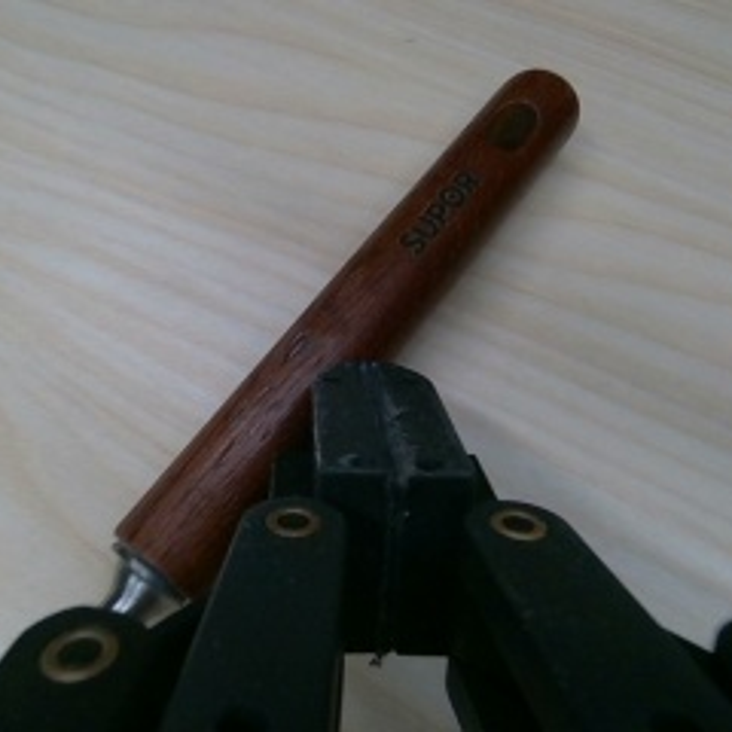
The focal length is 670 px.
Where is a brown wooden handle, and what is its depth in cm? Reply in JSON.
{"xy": [388, 282], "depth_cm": 9.8}
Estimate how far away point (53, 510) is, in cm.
11.6
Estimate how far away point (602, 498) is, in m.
0.117
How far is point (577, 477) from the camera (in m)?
0.119
